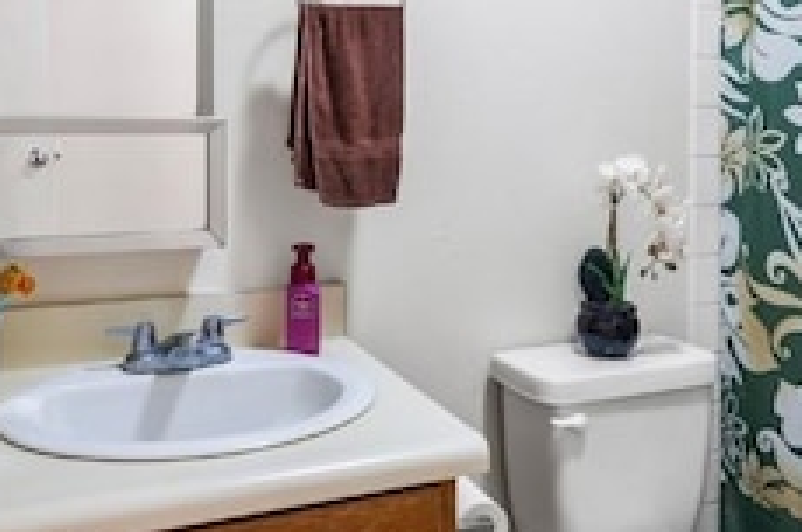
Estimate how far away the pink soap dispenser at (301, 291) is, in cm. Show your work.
Edge pixels: (303, 241), (303, 353)
Real size ≈ 18.4 cm
Size in the image = 353 - 241 = 112 px
Focal length ≈ 950 px
Depth = focal length × real size / size in the image = 950 × 18.4 / 112 = 156.1 cm
